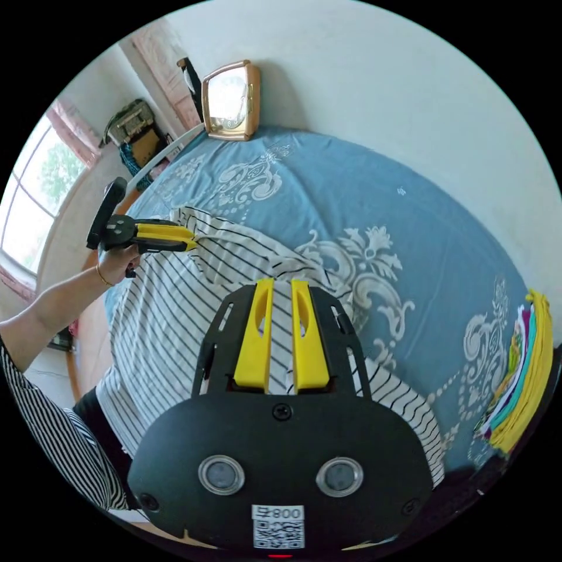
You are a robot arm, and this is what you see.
Camera distance of the spot at pixel column 343, row 179? [cm] Leave out the unit.
35.3
From the camera's viewpoint, is the spot at pixel column 226, row 204 closer in than the spot at pixel column 275, row 224?
no
Please report the distance between the lens and the spot at pixel column 326, row 187. [cm] Leave out the unit.
35.6
What's the distance to the spot at pixel column 376, row 177 from the camera position? [cm] Leave out the unit.
33.6
If you stretched a string from the spot at pixel column 326, row 187 straight to the spot at pixel column 343, row 179, how long would it be? [cm] Leave out the unit.
5.6
